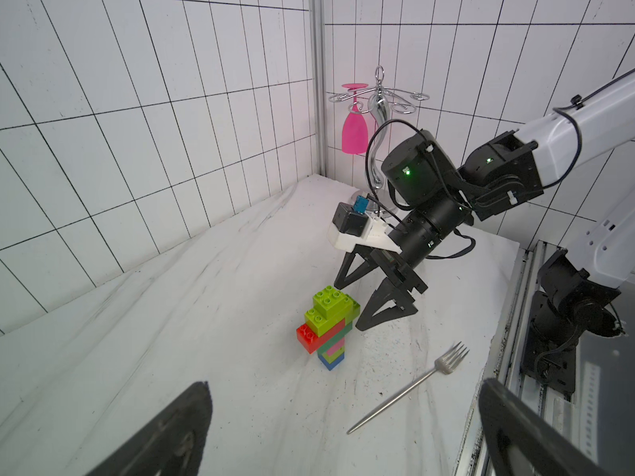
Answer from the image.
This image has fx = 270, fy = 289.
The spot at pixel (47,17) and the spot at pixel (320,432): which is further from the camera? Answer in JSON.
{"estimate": "spot at pixel (47,17)"}
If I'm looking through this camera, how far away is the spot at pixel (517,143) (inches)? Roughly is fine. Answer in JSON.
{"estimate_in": 12}
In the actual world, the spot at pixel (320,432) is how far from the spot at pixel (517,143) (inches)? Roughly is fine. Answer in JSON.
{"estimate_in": 16}
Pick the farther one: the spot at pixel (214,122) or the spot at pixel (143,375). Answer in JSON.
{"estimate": "spot at pixel (214,122)"}
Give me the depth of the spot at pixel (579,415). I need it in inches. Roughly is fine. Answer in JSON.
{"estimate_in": 14}
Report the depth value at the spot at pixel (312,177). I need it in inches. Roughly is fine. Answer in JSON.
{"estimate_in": 37}
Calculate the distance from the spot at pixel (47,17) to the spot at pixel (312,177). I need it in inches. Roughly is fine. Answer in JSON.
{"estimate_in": 25}
